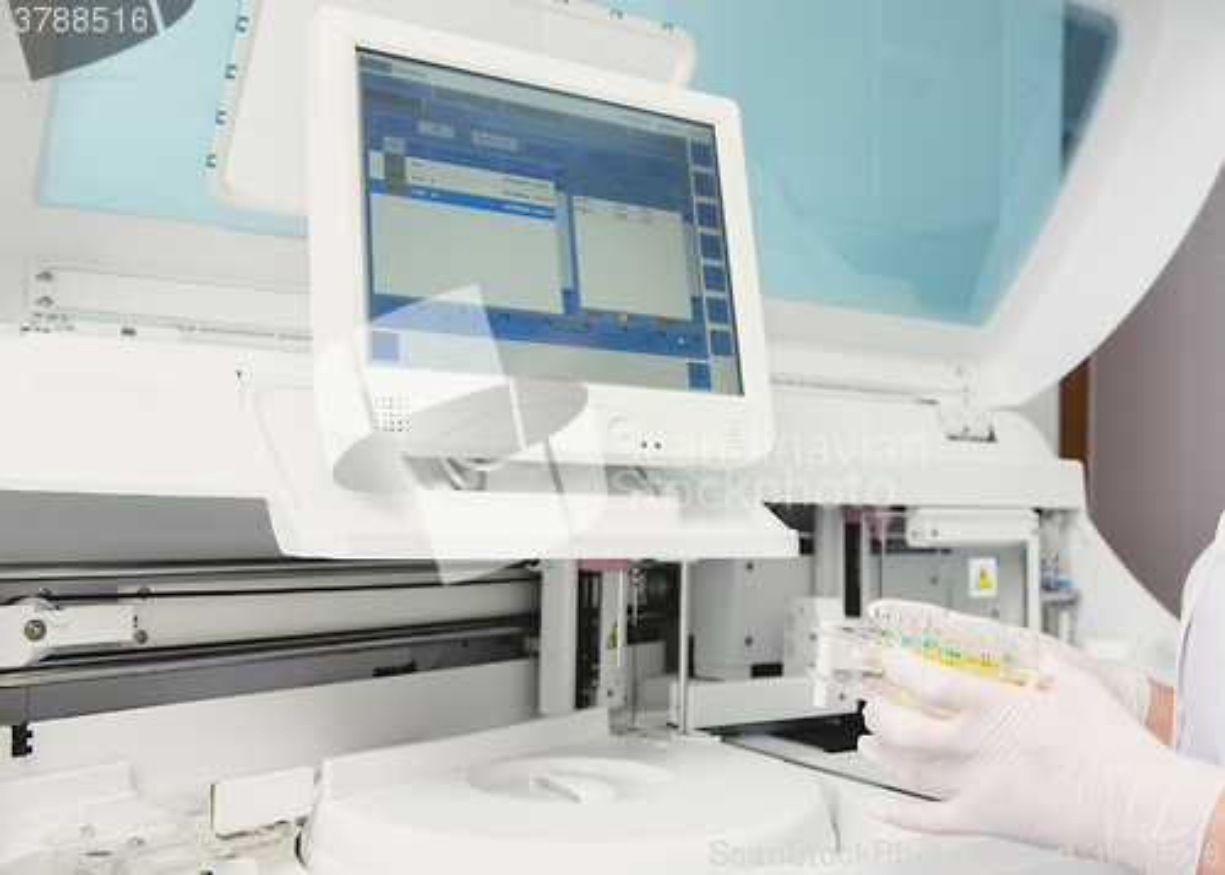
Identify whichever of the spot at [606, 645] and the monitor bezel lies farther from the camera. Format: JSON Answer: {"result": "spot at [606, 645]"}
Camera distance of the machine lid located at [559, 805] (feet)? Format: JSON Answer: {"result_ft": 3.6}
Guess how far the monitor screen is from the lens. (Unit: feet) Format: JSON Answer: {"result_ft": 3.8}
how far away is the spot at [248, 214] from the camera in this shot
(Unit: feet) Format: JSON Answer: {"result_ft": 4.1}
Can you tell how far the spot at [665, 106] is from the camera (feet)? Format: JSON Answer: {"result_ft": 4.1}
